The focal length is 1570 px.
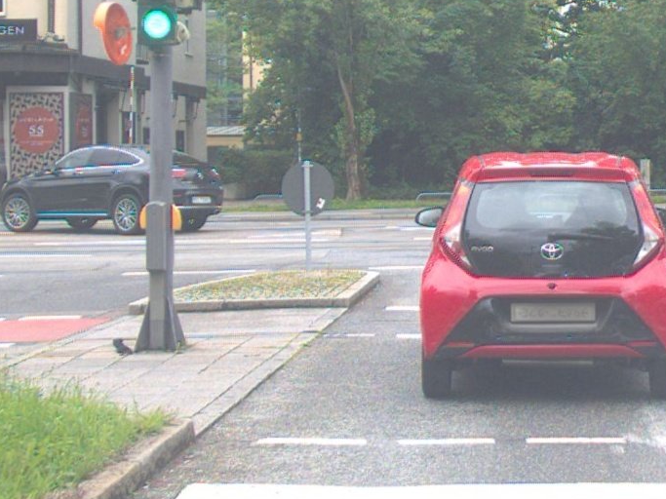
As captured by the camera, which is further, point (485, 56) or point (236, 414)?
point (485, 56)

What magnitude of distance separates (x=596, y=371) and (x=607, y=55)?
40.9 meters

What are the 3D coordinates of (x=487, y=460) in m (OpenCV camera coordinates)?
(0.75, 0.98, 7.74)

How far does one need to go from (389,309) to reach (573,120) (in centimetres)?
3580

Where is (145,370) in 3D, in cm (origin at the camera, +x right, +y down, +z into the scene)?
(-131, 81, 1163)

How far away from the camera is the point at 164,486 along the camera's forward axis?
726 cm

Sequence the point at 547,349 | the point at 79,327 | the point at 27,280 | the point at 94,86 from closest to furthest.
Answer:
the point at 547,349
the point at 79,327
the point at 27,280
the point at 94,86

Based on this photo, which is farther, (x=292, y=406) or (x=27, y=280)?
(x=27, y=280)

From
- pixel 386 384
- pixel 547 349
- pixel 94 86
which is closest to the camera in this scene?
pixel 547 349

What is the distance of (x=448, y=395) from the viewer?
30.7 ft

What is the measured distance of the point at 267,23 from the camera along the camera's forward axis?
140 ft

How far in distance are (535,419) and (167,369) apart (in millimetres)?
3283

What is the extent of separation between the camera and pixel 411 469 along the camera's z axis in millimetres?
7647

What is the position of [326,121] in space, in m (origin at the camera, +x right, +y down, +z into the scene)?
(-0.20, -3.83, 49.82)

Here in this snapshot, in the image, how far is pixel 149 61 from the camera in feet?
210

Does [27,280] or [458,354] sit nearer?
[458,354]

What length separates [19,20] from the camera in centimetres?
5120

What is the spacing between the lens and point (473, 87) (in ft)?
161

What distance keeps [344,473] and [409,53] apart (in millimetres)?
40460

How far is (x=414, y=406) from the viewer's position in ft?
30.4

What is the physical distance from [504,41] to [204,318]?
36.4 metres

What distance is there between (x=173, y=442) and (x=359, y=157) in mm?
36421

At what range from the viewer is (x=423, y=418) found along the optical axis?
9.05 meters
